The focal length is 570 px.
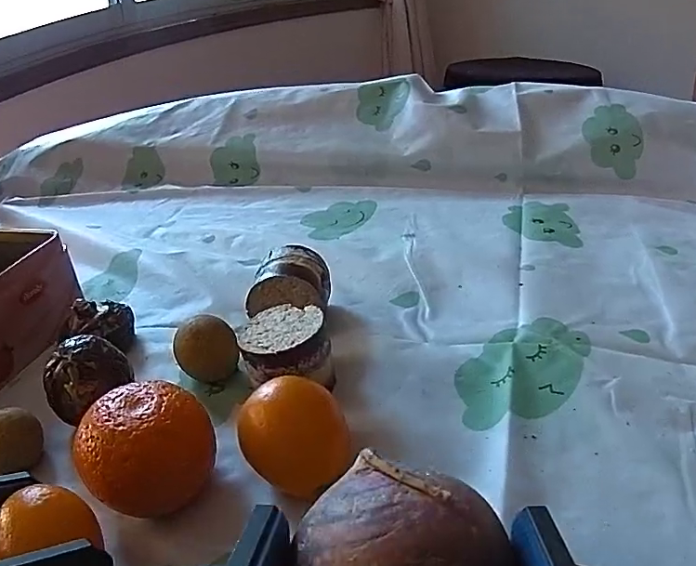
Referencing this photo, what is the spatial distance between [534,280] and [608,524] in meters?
0.140

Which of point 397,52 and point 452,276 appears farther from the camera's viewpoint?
point 397,52

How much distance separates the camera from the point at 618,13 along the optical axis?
198.9cm

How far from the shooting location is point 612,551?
132mm

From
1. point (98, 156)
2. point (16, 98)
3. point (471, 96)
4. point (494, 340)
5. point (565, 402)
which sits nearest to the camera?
point (565, 402)

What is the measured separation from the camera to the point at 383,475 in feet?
0.348

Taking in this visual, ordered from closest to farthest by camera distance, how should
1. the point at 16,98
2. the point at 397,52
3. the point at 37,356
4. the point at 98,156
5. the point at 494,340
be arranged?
the point at 494,340 < the point at 37,356 < the point at 98,156 < the point at 16,98 < the point at 397,52

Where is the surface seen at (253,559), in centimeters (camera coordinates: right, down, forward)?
(-1.8, 4.9, 9.2)

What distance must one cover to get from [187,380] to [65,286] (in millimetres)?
106

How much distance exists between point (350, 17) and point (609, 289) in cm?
216.9

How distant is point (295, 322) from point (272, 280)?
3.6 cm

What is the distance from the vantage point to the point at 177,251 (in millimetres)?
341

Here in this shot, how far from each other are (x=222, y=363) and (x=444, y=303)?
10.1cm

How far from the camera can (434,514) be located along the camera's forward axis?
95 millimetres

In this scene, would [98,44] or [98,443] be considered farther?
[98,44]

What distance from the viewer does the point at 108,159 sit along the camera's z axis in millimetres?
485

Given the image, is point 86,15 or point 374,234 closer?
point 374,234

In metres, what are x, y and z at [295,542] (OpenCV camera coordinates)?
(-0.011, 0.051, 0.106)

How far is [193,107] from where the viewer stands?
0.488 metres

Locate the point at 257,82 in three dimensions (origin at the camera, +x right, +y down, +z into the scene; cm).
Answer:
(-30.4, -67.2, 180.6)

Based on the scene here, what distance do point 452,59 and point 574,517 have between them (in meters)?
2.597

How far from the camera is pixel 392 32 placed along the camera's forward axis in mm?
2252

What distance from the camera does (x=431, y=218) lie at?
342 mm
